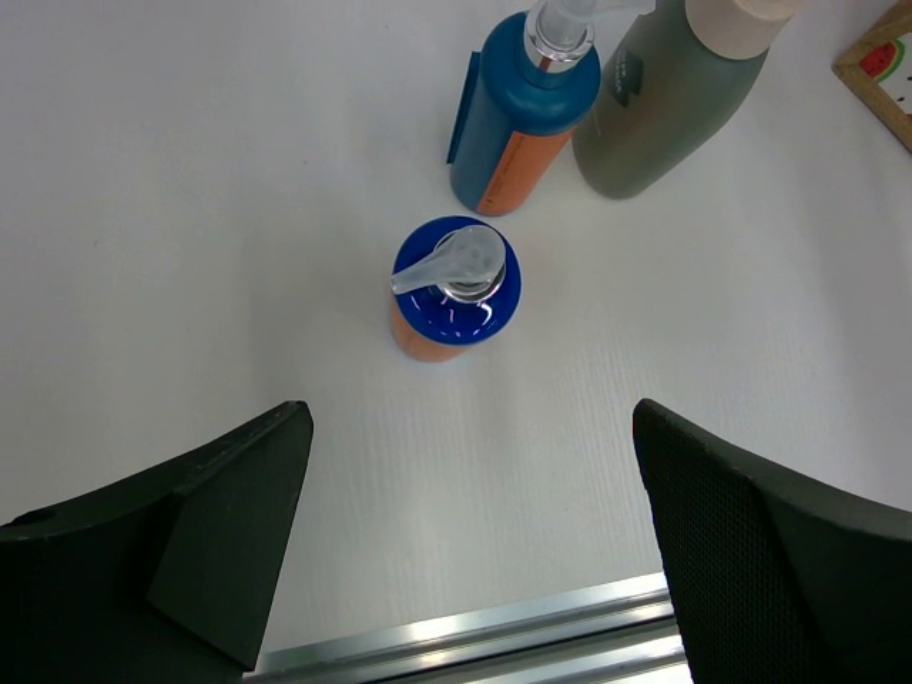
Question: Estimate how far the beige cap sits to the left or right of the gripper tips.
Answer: right by 4.6 inches

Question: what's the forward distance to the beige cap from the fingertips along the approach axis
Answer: 7.0 inches

